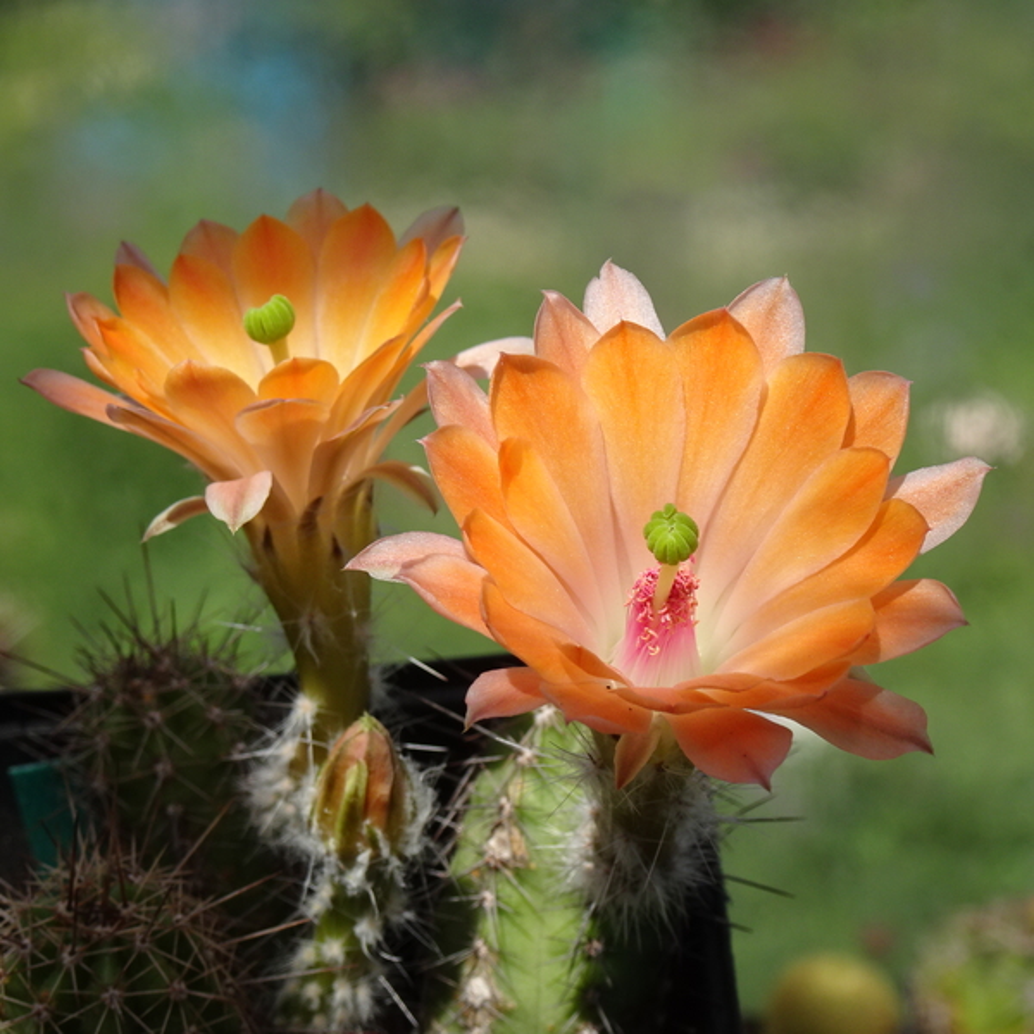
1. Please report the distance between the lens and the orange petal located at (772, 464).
9.2 inches
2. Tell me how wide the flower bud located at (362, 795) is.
0.5 inches
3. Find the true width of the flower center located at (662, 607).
0.3 inches
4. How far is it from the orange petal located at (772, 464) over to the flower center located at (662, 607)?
0.9 inches
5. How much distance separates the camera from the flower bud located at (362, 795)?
9.6 inches
